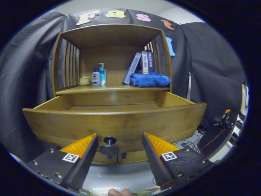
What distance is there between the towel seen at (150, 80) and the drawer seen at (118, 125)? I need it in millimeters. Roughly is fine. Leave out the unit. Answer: 289
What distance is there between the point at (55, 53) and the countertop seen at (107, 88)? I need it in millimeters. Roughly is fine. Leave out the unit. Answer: 360
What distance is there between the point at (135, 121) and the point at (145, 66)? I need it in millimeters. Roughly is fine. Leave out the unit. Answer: 490
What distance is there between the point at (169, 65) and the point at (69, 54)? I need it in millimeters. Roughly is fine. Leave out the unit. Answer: 594
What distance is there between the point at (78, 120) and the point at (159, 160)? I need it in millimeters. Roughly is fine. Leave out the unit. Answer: 137
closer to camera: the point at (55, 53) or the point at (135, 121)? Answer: point at (135, 121)
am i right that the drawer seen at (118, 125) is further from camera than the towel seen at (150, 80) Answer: no
